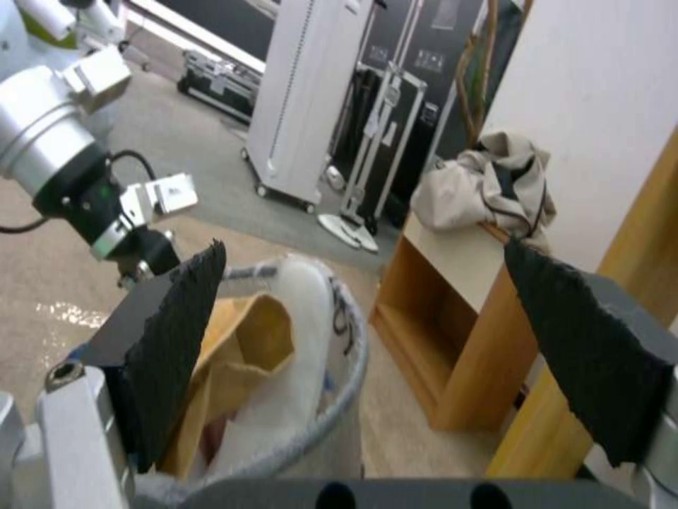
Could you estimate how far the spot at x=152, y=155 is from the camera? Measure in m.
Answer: Close to 1.54 m.
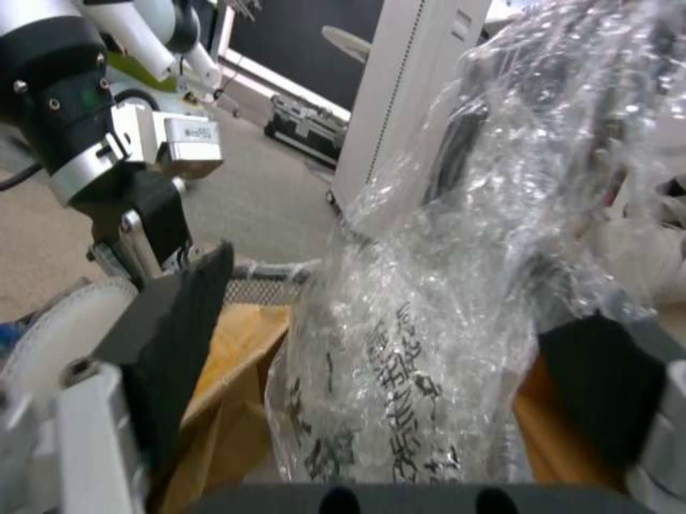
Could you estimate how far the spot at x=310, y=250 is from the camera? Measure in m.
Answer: Close to 1.34 m.
